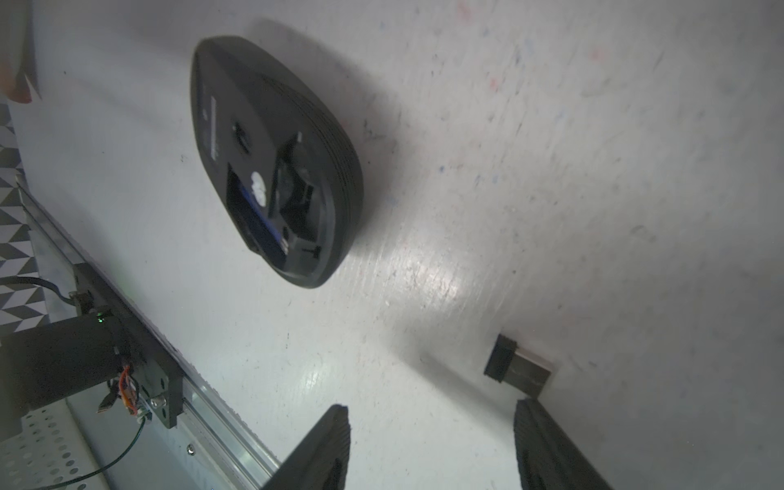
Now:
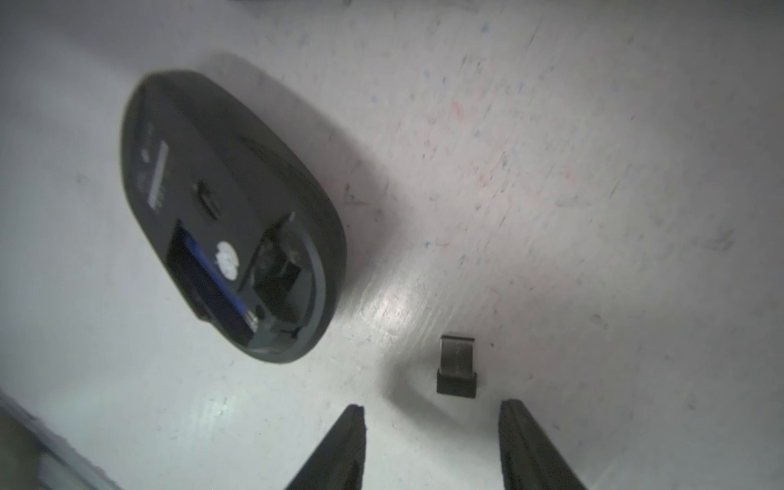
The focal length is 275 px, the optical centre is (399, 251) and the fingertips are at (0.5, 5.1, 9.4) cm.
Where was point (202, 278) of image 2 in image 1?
[252, 217]
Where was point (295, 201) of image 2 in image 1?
[301, 121]
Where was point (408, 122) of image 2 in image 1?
[416, 39]
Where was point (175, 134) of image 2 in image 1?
[217, 86]
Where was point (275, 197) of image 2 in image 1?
[286, 122]
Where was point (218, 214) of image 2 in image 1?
[249, 148]
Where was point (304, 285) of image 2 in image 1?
[317, 202]
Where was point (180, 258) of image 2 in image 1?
[236, 202]
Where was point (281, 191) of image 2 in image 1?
[290, 115]
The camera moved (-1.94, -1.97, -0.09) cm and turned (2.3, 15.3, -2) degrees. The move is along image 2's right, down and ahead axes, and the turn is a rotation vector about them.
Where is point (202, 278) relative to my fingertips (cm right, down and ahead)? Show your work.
In image 1: (252, 217)
Lens distortion: small
Without the rotation = (252, 217) rotated by (-2.3, -15.3, 2) degrees = (141, 215)
Disparity in y = 215 - 278 = -63 px
Pixels from centre = 215 - 251 = -36 px
Depth = (focal length × move down - pixels from centre × move ahead) / disparity = (275 × (-1.97) - (-36) × (-0.09)) / (-63) = (-541.75 - 3.24) / (-63) = -544.99 / (-63) = 8.7 cm
Right of the camera = (x - centre x) × depth / focal length = (202 - 399) × 8.7 / 275 = -6.2 cm
Down from the camera = (y - centre y) × depth / focal length = (278 - 251) × 8.7 / 275 = 0.9 cm
Offset = (right, down, depth) - fingertips = (-6.2, 0.9, 8.7) - (0.5, 5.1, 9.4) = (-6.7, -4.2, -0.7) cm
Would closing now pinch that exact spot? no
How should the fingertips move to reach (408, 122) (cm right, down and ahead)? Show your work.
In image 1: (416, 39)
Lens distortion: small
Without the rotation = (416, 39) rotated by (-2.3, -15.3, 2) degrees = (350, 52)
Disparity in y = 52 - 122 = -70 px
Pixels from centre = 52 - 251 = -199 px
Depth = (focal length × move down - pixels from centre × move ahead) / disparity = (275 × (-1.97) - (-199) × (-0.09)) / (-70) = (-541.75 - 17.91) / (-70) = -559.66 / (-70) = 8.0 cm
Right of the camera ≈ 0.3 cm
Down from the camera ≈ -3.5 cm
Offset = (right, down, depth) - fingertips = (0.3, -3.5, 8.0) - (0.5, 5.1, 9.4) = (-0.2, -8.6, -1.4) cm
Would closing now pinch that exact spot? no
